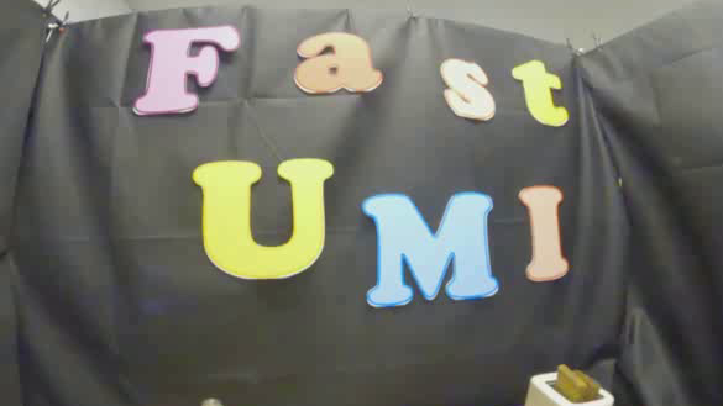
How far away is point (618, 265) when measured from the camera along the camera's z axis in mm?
930

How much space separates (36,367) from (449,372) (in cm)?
113.9

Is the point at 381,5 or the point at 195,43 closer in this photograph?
the point at 195,43

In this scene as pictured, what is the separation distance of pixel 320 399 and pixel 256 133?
2.626 feet

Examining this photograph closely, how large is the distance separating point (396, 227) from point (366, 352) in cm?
36.3

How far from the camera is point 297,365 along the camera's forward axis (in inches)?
35.20

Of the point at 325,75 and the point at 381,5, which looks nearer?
the point at 325,75

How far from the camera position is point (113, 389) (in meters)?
0.781

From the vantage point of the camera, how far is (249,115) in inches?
38.82

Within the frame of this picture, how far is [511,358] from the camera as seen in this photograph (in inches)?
35.00

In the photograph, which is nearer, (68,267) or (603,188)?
(68,267)

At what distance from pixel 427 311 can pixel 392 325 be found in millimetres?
95

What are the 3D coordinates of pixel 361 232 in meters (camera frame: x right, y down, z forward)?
(0.001, 0.083, 0.981)

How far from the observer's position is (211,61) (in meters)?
1.003

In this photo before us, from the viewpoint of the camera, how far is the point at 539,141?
3.188ft

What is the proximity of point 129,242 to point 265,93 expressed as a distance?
57.3 cm

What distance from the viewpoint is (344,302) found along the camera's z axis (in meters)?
0.944

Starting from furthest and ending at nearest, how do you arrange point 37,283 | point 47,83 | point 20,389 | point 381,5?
point 381,5 > point 47,83 > point 37,283 > point 20,389

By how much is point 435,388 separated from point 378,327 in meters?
0.247

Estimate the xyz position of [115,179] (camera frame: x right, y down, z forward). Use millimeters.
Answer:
(-645, -88, 900)

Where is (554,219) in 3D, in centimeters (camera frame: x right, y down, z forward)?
(49.8, 3.3, 93.0)

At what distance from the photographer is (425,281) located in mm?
919

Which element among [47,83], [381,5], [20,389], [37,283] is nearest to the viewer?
[20,389]
